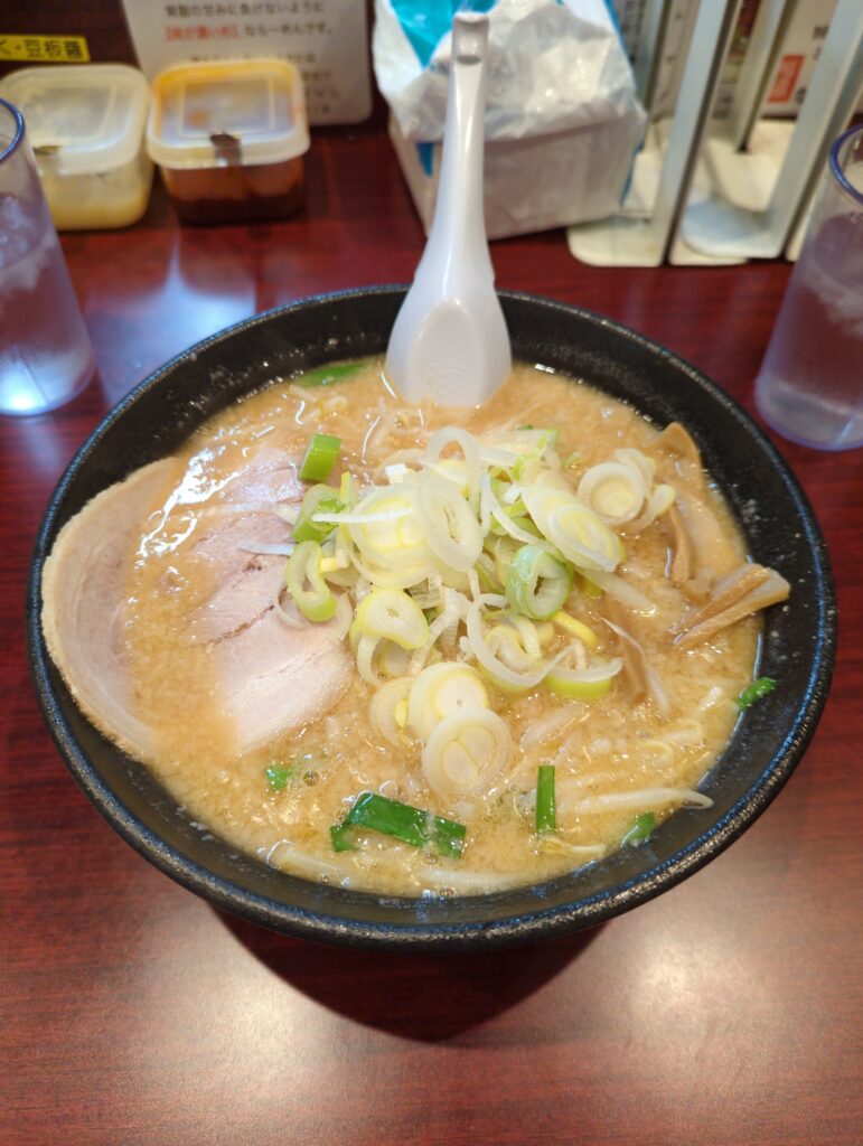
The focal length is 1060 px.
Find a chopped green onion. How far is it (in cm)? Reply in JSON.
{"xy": [397, 825], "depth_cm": 26.4}
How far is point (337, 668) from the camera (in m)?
0.290
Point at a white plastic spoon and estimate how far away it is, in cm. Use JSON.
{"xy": [456, 256], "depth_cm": 34.0}
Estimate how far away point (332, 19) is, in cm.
44.8
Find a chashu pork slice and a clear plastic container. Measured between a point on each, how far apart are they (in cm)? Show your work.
Chashu pork slice: pixel (226, 623), depth ≈ 30.1 cm
Clear plastic container: pixel (231, 139), depth ≈ 41.9 cm
Offset across the image ≈ 18.7 cm
Depth offset = 41.9 - 30.1 = 11.8 cm
Distance = sqrt(offset across the image^2 + depth offset^2) = sqrt(18.7^2 + 11.8^2) = 22.1 cm
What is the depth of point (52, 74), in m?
0.448
